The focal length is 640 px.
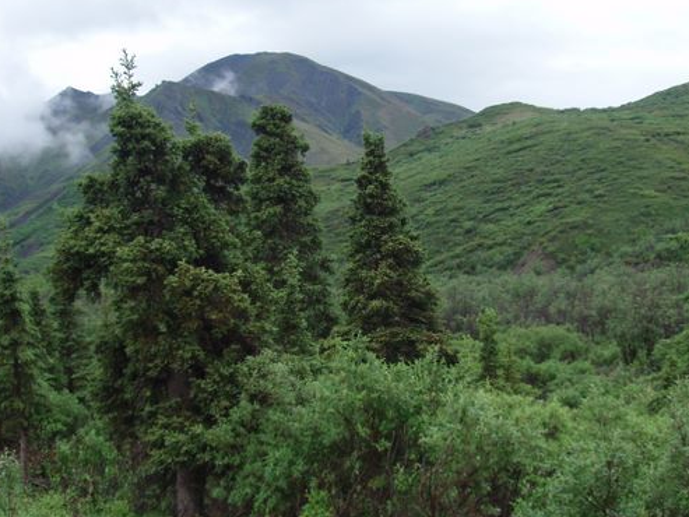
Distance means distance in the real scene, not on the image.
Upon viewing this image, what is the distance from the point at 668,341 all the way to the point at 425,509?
12946mm

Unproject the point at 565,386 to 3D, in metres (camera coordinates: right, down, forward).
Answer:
(17.77, 10.29, 51.21)

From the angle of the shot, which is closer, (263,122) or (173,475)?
(173,475)

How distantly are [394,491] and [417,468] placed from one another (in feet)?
1.80

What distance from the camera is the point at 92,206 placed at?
16.6 m

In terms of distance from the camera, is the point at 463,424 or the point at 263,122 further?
the point at 263,122

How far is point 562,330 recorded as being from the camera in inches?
2757

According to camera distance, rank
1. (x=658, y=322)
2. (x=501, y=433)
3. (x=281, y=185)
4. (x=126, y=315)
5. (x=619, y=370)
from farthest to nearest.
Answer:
1. (x=658, y=322)
2. (x=619, y=370)
3. (x=281, y=185)
4. (x=126, y=315)
5. (x=501, y=433)

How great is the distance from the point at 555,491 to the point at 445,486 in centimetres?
214

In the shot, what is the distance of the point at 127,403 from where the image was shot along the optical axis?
16.9m

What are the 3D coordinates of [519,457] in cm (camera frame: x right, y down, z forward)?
(282, 322, 1032)

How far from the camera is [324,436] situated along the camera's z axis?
11763 mm

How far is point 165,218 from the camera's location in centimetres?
1633

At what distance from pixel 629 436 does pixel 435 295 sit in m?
11.5

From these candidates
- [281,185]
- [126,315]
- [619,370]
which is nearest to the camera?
[126,315]

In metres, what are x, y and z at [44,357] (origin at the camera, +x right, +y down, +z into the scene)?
(-13.72, 4.50, 29.77)

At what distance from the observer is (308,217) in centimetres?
2396

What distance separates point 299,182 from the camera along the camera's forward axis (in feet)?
78.5

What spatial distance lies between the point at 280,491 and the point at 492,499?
4108 mm

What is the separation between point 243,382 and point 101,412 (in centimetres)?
445

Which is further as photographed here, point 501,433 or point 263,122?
point 263,122

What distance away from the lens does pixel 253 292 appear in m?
16.6

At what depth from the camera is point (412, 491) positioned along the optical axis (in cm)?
1093
